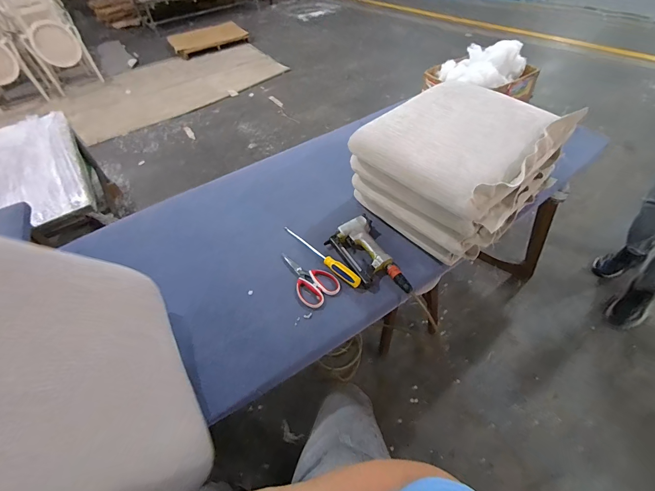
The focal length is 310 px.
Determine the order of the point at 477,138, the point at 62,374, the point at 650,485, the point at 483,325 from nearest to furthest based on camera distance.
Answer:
the point at 62,374 < the point at 477,138 < the point at 650,485 < the point at 483,325

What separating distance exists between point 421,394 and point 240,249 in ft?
3.040

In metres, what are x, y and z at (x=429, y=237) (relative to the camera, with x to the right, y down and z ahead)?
(0.244, -0.019, 0.733)

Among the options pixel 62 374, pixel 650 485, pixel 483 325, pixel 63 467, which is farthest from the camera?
pixel 483 325

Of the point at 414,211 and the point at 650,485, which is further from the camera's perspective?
the point at 650,485

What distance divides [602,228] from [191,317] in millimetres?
1997

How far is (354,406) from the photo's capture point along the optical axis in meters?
0.710

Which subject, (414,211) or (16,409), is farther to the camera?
(414,211)

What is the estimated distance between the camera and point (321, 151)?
3.788 feet

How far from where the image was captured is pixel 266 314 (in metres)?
0.720

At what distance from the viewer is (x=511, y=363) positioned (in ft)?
4.162

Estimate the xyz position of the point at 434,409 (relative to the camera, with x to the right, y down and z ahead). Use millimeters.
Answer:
(412, 632, 1188)

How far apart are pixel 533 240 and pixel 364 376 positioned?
998 mm

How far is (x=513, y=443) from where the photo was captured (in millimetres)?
1157

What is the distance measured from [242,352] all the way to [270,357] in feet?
0.205

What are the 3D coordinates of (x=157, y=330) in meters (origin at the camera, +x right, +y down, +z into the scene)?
(-0.320, 0.161, 0.580)

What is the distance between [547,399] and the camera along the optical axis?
1.142m

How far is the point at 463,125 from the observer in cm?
74.6

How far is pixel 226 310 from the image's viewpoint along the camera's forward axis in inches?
28.87

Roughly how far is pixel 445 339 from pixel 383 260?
0.851m

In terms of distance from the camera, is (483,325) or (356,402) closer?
(356,402)

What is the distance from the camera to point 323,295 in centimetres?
73.9

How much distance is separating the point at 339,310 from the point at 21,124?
237.8 centimetres
